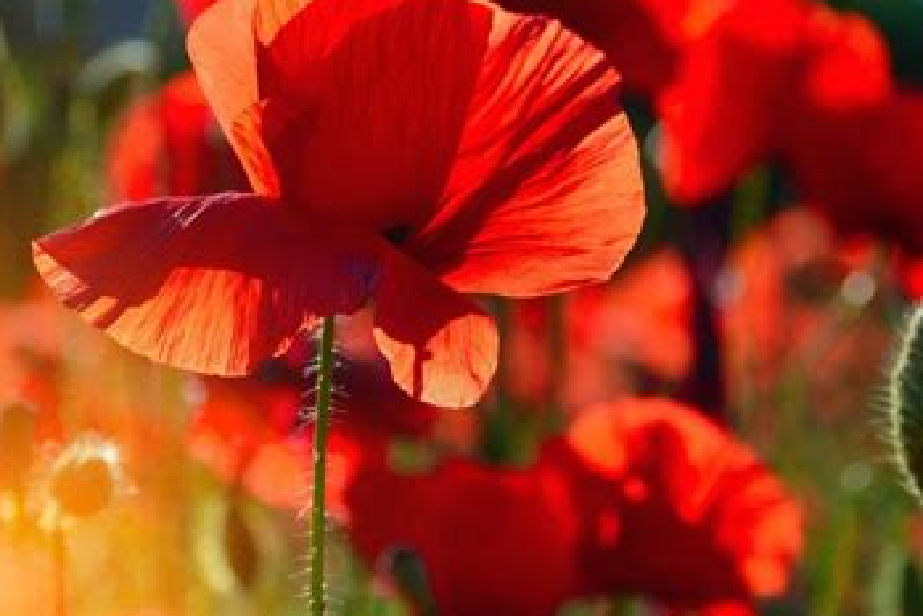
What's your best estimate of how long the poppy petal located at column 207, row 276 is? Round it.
approx. 5 centimetres

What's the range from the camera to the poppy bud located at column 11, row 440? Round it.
approx. 63 centimetres

